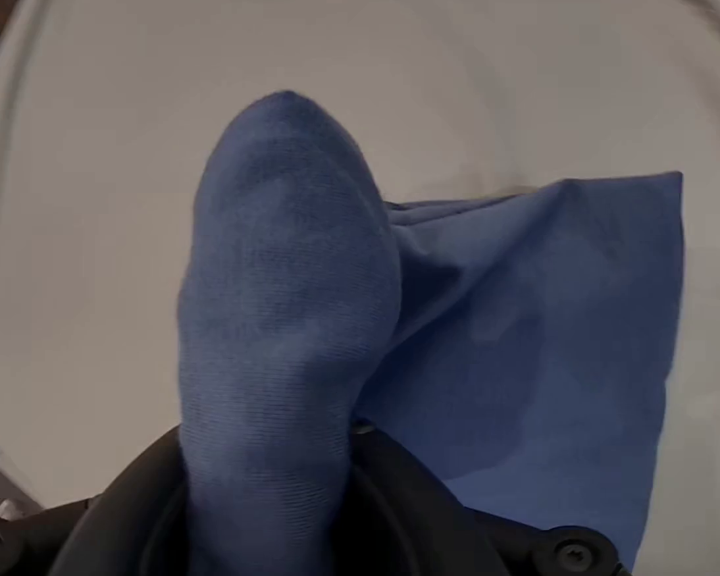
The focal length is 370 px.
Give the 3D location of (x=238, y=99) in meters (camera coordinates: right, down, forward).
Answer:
(-0.077, -0.123, 0.214)

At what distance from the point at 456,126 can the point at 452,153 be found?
1.5cm

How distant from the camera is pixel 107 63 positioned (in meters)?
0.25

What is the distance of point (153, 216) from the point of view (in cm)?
22.8

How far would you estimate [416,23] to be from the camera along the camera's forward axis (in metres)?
0.19

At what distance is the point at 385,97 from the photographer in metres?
0.19

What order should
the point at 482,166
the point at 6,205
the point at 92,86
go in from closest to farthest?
the point at 482,166, the point at 92,86, the point at 6,205

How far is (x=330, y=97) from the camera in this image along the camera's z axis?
0.20 meters

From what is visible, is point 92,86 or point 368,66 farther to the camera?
point 92,86

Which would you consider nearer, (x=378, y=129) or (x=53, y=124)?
(x=378, y=129)

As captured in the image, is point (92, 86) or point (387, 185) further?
point (92, 86)

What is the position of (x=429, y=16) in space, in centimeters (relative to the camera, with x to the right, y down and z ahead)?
(5.0, -16.1, 18.7)

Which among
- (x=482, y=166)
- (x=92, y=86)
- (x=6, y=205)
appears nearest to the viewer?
(x=482, y=166)

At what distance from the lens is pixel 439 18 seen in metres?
0.19

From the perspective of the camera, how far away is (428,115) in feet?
0.60

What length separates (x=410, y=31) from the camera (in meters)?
0.19

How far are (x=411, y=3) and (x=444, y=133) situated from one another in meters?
0.10

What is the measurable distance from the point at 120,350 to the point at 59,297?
0.311ft

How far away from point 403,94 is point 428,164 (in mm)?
46

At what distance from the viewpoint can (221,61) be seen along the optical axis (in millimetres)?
217

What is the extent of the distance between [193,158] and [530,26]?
233 mm

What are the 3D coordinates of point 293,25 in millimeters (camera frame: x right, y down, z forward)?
(-38, -173, 204)

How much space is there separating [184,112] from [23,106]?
31.5 cm
